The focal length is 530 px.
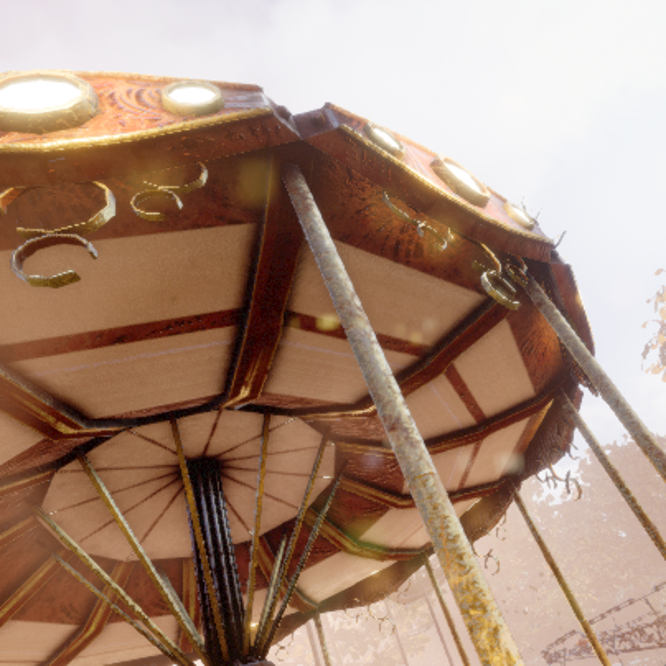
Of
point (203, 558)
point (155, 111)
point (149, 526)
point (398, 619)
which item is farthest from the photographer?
point (398, 619)

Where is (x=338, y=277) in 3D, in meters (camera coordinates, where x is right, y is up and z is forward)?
(0.04, 0.21, 2.13)

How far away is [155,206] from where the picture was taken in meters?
2.71

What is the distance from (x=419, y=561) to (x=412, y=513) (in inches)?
76.6

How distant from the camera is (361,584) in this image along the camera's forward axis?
7871 millimetres

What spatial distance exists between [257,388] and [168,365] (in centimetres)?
61

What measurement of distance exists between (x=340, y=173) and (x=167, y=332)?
130 cm

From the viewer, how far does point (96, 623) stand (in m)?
5.85

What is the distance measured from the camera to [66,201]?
2.62m

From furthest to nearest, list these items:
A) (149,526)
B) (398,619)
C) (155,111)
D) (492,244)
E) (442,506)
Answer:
1. (398,619)
2. (149,526)
3. (492,244)
4. (155,111)
5. (442,506)

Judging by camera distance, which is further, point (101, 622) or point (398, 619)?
point (398, 619)

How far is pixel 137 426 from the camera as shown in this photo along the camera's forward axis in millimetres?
4361

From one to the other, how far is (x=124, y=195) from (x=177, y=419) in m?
2.24

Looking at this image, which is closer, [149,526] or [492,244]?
[492,244]

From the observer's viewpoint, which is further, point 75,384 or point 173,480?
point 173,480

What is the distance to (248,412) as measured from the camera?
462 centimetres

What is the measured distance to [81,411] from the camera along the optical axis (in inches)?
138

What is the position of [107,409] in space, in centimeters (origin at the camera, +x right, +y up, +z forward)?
(-140, -51, 355)

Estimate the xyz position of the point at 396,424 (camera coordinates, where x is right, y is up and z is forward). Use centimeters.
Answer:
(21, -29, 165)

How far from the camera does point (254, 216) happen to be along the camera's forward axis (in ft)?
9.30

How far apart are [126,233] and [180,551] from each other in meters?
4.59

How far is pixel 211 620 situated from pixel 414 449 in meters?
3.70

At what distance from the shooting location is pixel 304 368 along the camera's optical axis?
373cm
